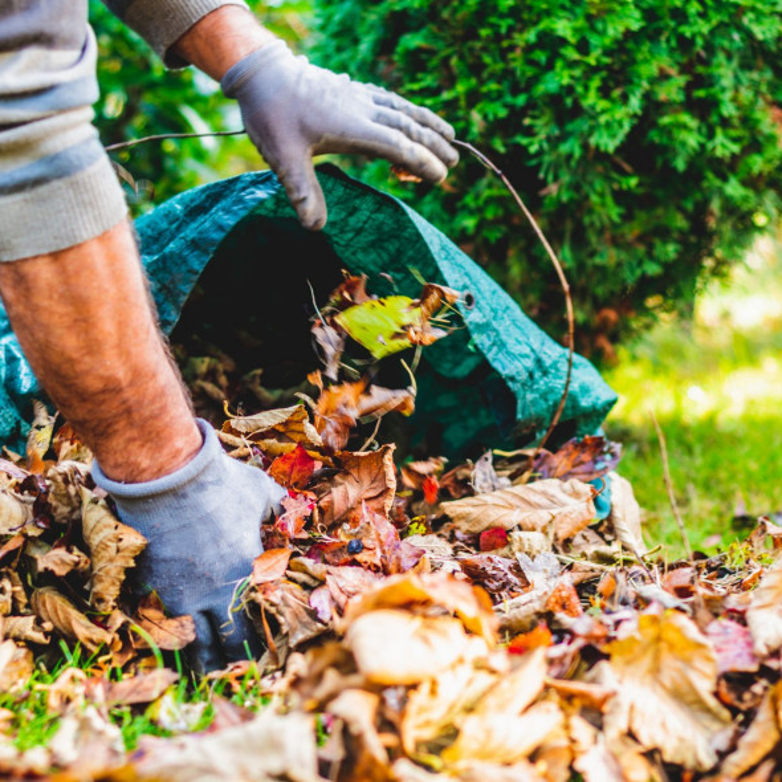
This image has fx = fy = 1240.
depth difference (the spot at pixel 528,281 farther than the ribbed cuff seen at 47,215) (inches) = 29.7
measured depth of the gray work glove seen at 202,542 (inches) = 36.5
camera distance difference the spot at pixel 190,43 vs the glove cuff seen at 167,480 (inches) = 5.8
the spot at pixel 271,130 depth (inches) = 40.5
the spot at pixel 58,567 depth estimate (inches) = 36.6
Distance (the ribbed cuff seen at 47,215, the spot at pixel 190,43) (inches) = 11.6
